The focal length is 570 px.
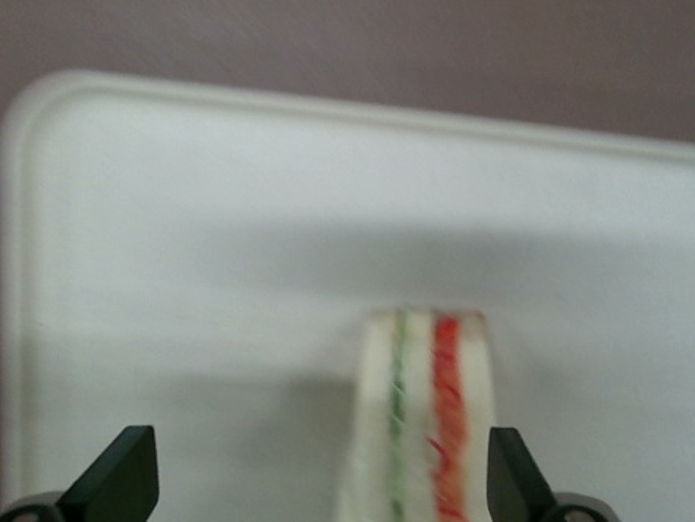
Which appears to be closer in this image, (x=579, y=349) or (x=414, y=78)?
(x=414, y=78)

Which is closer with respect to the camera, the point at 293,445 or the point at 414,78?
the point at 414,78

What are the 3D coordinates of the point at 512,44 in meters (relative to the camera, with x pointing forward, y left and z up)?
(0.220, -0.065, 0.085)

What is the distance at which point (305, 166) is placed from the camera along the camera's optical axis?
231 millimetres

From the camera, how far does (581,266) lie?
237mm

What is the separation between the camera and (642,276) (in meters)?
0.237

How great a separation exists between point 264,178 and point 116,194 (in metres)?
0.061

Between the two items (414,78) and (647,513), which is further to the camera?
(647,513)

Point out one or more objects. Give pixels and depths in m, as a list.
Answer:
- cream tray [189, 232]: 0.238 m
- sandwich [421, 459]: 0.197 m

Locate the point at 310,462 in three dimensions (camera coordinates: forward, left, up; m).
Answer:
(0.257, 0.017, -0.091)

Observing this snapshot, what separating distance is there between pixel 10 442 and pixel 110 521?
0.167 metres

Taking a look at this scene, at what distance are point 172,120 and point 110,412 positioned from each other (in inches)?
5.11

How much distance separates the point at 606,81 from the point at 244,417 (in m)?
0.207

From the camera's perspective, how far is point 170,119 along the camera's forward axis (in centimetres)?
22.8

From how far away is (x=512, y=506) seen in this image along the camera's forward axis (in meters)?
0.122

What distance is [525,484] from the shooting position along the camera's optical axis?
0.117 meters

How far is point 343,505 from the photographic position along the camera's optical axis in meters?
0.217

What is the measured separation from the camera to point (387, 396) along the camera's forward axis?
20.4 centimetres
